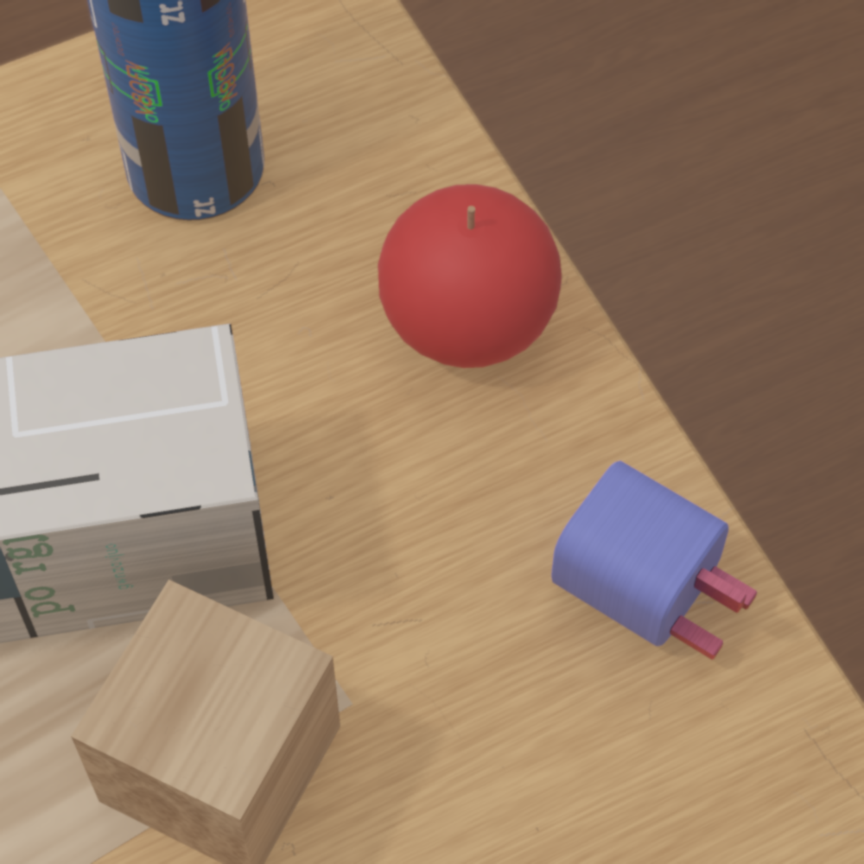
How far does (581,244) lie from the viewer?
5.929 feet

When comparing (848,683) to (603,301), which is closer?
(848,683)

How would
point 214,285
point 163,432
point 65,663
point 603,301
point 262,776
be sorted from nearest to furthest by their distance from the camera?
1. point 262,776
2. point 163,432
3. point 65,663
4. point 214,285
5. point 603,301

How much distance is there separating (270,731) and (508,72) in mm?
1388

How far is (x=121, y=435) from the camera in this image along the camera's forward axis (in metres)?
0.625

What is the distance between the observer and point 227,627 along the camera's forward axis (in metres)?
0.610

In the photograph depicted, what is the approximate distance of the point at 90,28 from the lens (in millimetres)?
1935

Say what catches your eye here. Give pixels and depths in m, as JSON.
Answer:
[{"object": "charger", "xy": [646, 559], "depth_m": 0.643}]

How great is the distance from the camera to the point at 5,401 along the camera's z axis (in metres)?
0.631

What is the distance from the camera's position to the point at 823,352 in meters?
1.750

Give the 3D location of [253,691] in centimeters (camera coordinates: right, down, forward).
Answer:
(-5.3, 7.8, 60.0)

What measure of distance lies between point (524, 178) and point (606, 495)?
3.993 ft

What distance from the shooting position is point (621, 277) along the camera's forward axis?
178.9 cm

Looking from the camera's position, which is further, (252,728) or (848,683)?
(848,683)

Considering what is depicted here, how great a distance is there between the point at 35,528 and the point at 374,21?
294 mm

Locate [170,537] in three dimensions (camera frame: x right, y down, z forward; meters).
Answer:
(-0.082, 0.033, 0.626)

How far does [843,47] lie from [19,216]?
1320 mm

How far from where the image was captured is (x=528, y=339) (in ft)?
2.285
